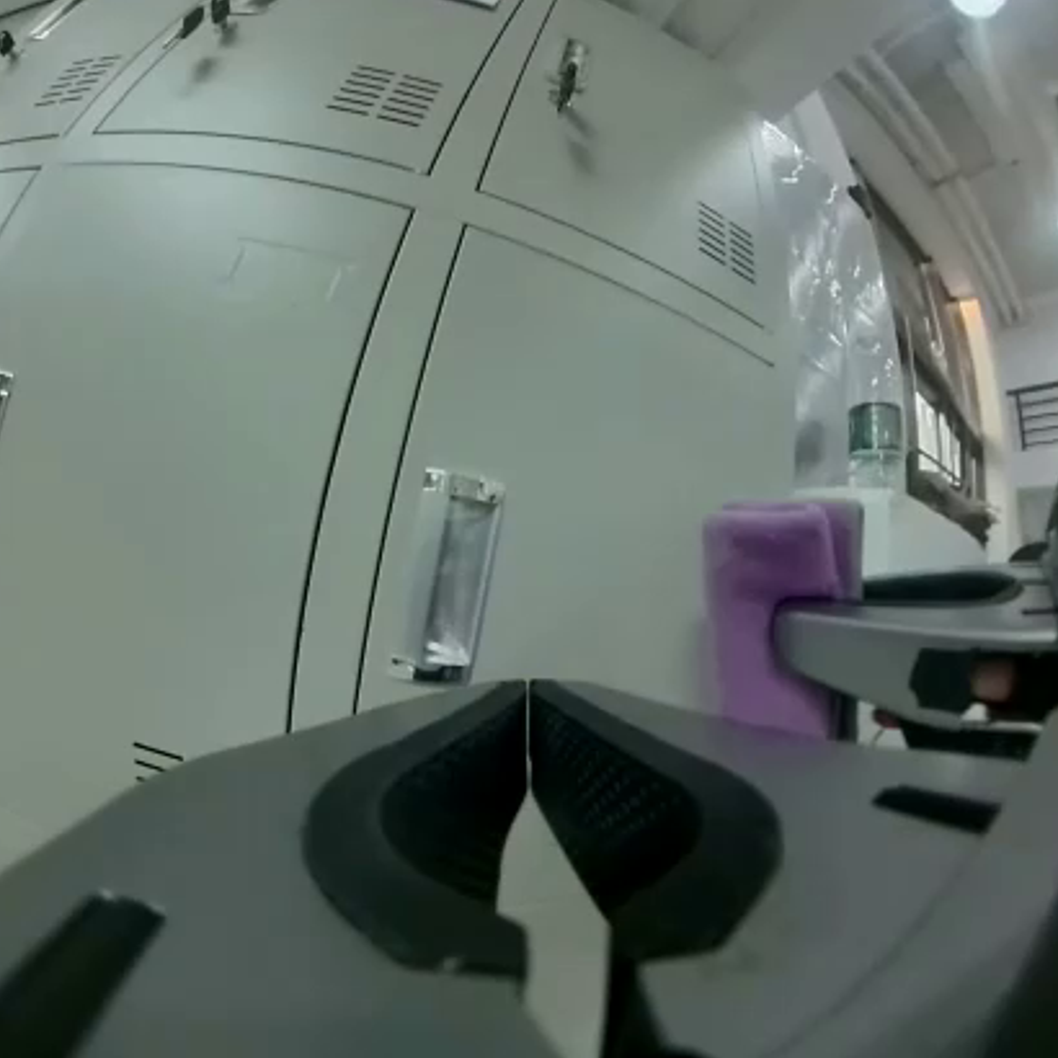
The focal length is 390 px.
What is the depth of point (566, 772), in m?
0.09
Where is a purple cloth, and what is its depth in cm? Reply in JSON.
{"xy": [770, 553], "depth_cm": 12.8}
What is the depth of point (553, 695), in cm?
10.0
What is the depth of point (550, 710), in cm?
9.5
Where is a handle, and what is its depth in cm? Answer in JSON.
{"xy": [455, 530], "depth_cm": 19.3}
